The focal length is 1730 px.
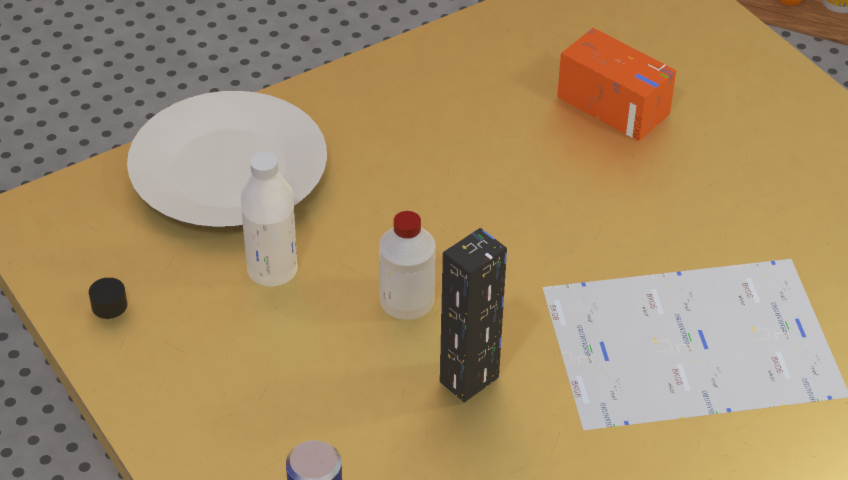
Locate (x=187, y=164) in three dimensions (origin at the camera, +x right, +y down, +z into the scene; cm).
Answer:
(-29.0, -9.3, 211.4)

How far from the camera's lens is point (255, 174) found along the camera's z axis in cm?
187.6

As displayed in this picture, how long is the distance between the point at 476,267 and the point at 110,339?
0.456m

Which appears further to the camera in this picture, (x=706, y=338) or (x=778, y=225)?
(x=778, y=225)

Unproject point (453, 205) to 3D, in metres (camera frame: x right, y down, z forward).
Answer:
(0.035, -0.041, 2.074)

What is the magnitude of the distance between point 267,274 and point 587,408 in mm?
396

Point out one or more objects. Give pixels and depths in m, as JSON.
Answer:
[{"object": "cylinder", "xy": [108, 298], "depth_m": 1.929}, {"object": "bottle", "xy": [407, 268], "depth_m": 1.885}]

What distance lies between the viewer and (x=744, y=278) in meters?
1.994

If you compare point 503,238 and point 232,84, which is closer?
point 503,238

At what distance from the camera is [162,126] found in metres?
2.142

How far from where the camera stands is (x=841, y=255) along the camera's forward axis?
2022mm

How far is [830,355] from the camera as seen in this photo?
6.277 ft

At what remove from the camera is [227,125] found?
7.092 ft

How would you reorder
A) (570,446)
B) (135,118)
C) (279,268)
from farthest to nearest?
1. (135,118)
2. (279,268)
3. (570,446)

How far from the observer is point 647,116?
213.9 cm

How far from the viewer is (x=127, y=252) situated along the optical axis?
2014 millimetres

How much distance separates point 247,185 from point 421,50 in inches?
18.30

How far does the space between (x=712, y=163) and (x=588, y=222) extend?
7.52 inches
